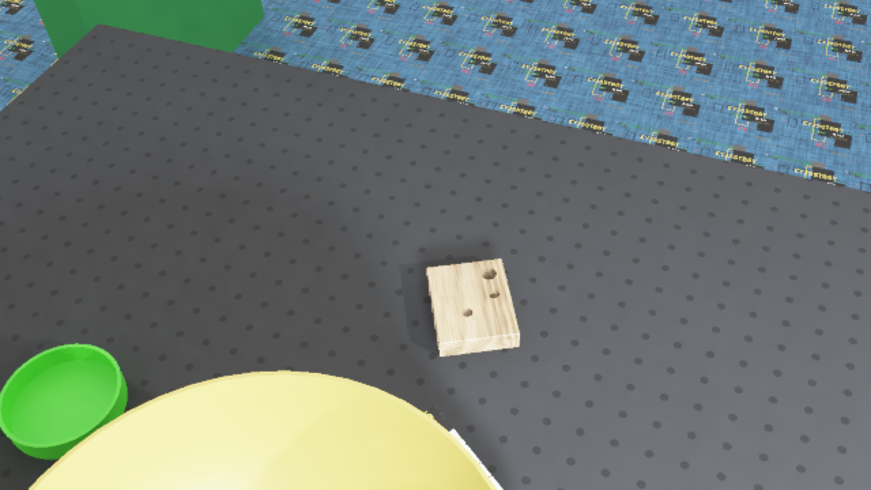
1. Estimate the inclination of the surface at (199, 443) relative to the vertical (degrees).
13
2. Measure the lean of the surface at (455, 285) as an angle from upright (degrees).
90
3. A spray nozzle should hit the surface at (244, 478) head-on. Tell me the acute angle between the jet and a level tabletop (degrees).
33
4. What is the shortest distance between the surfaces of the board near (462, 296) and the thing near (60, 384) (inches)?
8
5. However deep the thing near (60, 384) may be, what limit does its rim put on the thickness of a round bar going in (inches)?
3
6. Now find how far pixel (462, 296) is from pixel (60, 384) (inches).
10
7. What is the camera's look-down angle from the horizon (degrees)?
48
